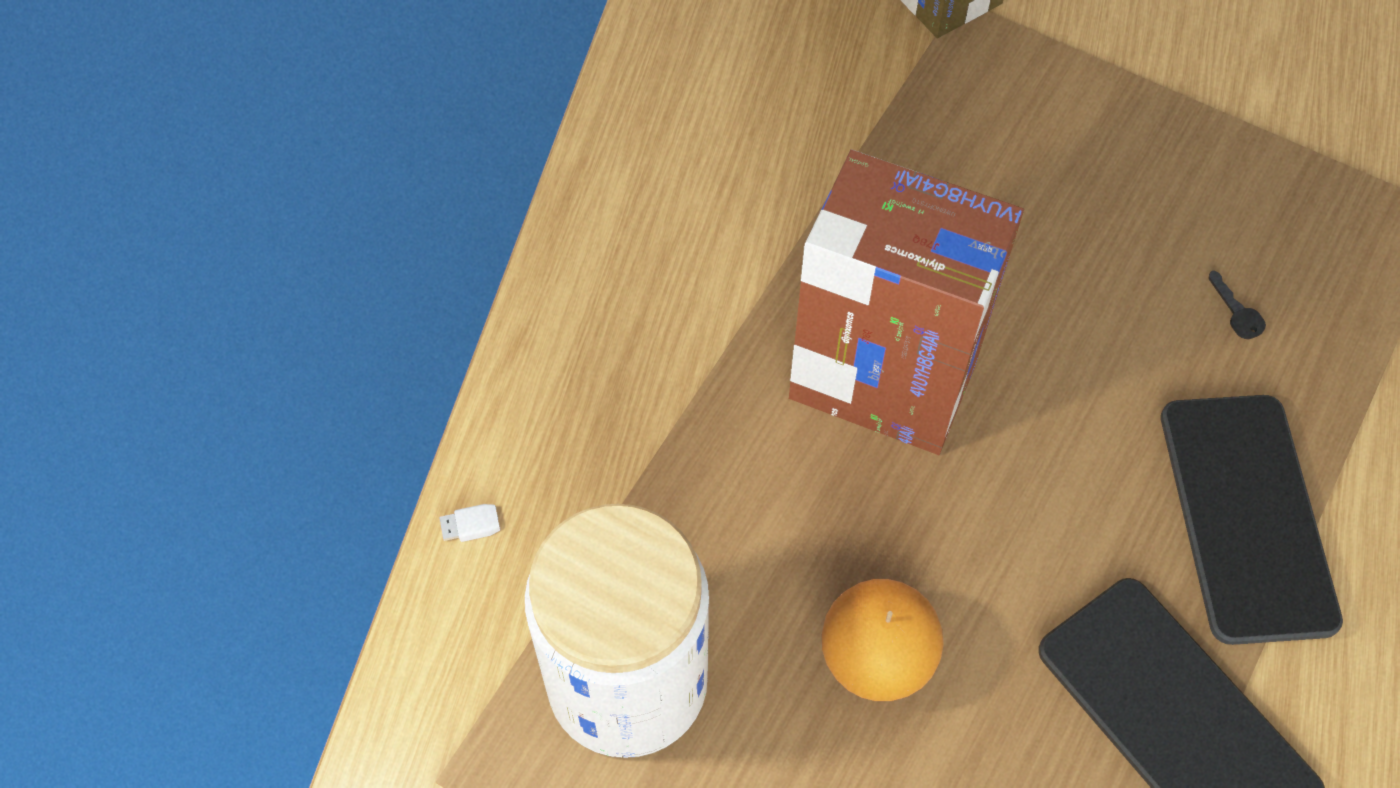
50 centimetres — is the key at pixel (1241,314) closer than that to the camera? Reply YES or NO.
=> NO
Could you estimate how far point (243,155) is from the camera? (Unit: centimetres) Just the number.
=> 197
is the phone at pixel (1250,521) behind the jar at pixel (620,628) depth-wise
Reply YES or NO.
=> YES
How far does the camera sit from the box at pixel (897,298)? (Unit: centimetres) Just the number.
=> 80
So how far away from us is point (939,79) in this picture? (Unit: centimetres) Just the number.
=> 106
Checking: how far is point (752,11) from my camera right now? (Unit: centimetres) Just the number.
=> 109
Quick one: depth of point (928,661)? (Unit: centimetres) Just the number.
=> 82
